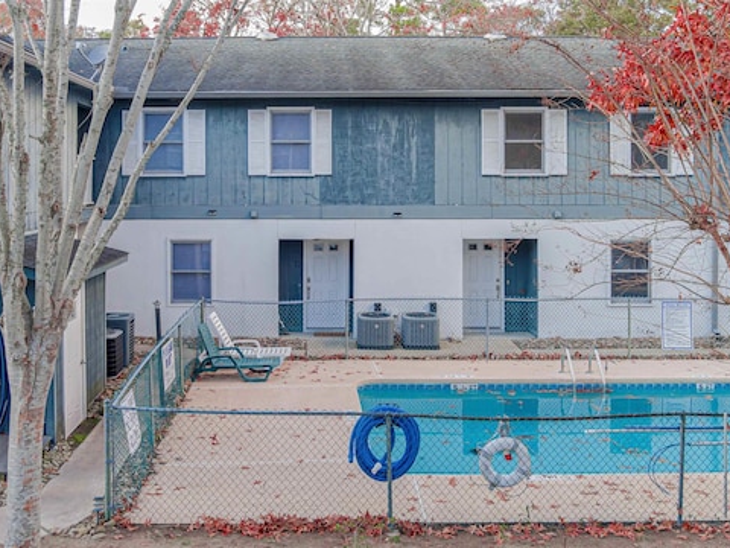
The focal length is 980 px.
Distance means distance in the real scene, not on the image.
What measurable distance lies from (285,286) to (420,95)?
5374 mm

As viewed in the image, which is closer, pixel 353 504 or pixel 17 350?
pixel 17 350

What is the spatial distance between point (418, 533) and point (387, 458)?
0.82 meters

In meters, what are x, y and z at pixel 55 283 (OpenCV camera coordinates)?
(-2.21, 0.07, 7.01)

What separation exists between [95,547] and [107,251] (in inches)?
310

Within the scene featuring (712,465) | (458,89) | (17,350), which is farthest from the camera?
(458,89)

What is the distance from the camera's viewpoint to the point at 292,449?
40.5ft

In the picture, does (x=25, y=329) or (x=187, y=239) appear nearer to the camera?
(x=25, y=329)

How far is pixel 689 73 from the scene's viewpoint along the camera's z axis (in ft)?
23.5

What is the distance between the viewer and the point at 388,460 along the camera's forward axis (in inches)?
373

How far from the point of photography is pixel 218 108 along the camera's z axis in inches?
842

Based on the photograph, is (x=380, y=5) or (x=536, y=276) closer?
(x=536, y=276)

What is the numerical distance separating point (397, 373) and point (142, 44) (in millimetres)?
11043

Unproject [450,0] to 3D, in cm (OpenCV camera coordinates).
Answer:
(313, -996, 3583)

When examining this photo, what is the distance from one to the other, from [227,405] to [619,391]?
6.75 m

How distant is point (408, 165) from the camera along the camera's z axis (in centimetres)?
2133

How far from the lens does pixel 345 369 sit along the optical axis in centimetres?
1836

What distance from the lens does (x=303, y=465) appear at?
452 inches

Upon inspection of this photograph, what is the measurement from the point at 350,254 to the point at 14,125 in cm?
1563

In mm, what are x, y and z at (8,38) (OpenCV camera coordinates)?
(-4588, -3022, 12604)

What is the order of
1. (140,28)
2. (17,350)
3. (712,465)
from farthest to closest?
1. (140,28)
2. (712,465)
3. (17,350)

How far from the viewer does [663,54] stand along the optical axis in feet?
20.8

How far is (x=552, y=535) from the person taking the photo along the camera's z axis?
9.07 meters
